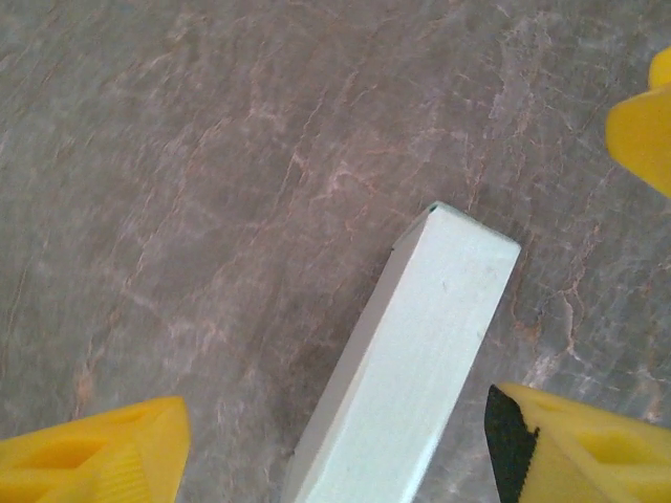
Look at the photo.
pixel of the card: can't see any card
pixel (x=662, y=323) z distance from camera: 0.27 m
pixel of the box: (x=418, y=355)
